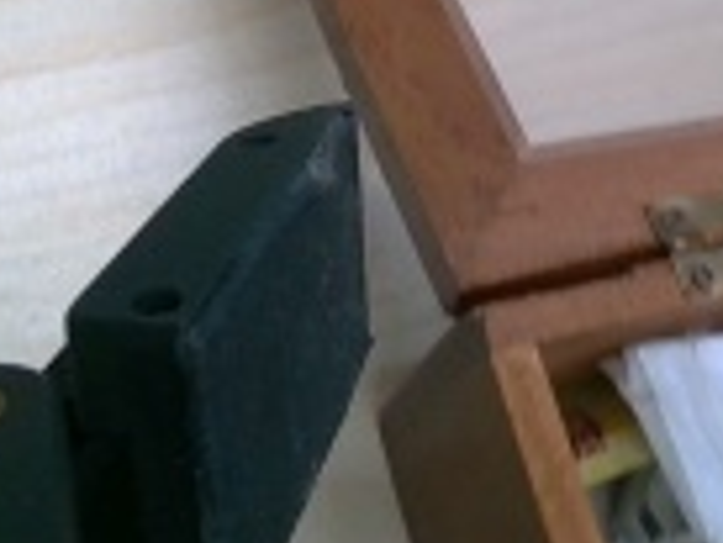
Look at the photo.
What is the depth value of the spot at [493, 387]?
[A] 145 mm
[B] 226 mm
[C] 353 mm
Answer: A
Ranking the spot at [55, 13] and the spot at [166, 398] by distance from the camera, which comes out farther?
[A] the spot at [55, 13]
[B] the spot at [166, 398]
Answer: A
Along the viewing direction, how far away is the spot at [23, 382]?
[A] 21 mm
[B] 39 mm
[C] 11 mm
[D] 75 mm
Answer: D
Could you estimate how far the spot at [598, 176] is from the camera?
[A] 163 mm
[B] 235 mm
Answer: A
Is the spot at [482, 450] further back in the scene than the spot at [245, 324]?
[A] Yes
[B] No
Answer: A
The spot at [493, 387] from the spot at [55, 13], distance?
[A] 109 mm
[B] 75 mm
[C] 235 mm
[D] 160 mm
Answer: A
